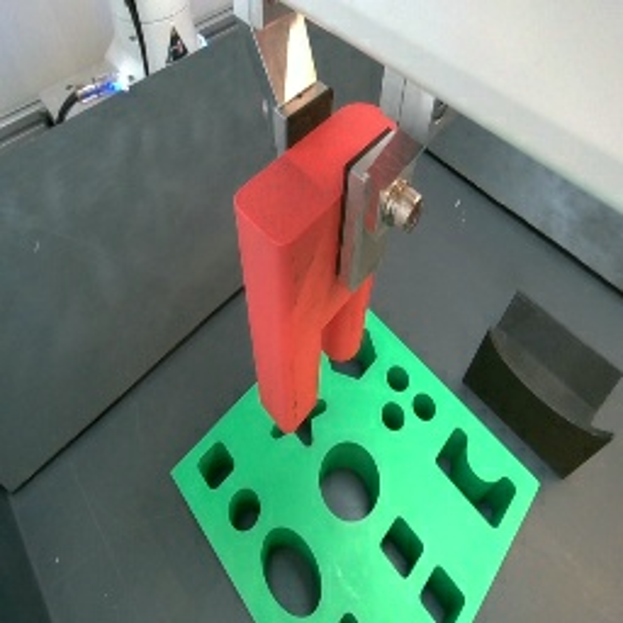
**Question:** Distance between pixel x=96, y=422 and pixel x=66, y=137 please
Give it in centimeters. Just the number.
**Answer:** 21.7

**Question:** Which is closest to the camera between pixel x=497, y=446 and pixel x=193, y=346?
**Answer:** pixel x=497, y=446

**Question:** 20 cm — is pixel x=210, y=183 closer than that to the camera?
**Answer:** no

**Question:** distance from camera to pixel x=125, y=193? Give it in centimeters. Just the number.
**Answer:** 39.2

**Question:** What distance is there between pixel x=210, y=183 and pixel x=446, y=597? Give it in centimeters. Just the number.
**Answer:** 39.5

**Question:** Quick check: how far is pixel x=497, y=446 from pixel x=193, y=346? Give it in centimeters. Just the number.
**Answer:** 32.9

